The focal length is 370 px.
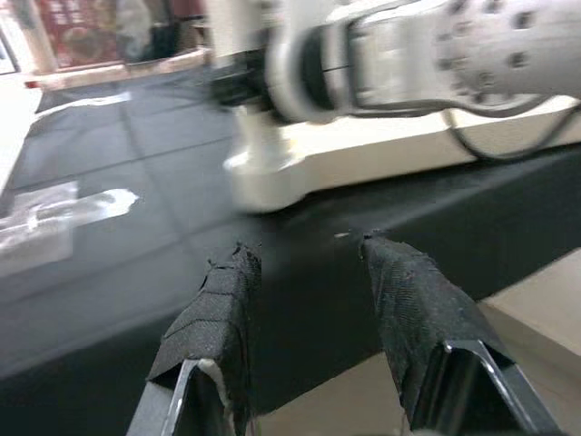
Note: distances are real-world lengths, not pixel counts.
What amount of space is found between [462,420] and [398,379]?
17 millimetres

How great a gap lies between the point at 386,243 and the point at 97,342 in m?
0.18

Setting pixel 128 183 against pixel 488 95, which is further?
pixel 128 183

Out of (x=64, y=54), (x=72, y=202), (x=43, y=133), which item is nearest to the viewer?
(x=72, y=202)

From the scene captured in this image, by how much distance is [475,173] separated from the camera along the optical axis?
12.77 inches

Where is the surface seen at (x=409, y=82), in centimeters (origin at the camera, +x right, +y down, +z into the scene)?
(5.5, -6.4, 17.8)

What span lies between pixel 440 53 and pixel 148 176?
32.2cm

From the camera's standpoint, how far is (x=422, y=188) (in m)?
0.32

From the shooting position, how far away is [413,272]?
7.9 centimetres

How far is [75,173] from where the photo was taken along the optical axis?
16.58 inches

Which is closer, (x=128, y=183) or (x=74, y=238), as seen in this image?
(x=74, y=238)

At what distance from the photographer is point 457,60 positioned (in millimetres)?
162

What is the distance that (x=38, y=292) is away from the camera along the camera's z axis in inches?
9.72

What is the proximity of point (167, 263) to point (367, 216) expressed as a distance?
0.15 m

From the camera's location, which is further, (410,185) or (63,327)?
(410,185)

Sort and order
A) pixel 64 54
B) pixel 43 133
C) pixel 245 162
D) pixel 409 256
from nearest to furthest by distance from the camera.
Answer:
pixel 409 256 → pixel 245 162 → pixel 43 133 → pixel 64 54

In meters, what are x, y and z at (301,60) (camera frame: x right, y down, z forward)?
(0.004, -0.083, 0.199)

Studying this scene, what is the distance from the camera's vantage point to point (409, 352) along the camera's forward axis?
0.243 ft

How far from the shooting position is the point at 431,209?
28.7 centimetres

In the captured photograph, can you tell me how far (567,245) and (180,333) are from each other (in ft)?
1.35

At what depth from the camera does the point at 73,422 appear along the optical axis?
20.6 centimetres

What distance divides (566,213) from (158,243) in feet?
1.19

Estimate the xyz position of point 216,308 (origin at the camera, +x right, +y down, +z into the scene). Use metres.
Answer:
(-0.015, 0.018, 0.073)
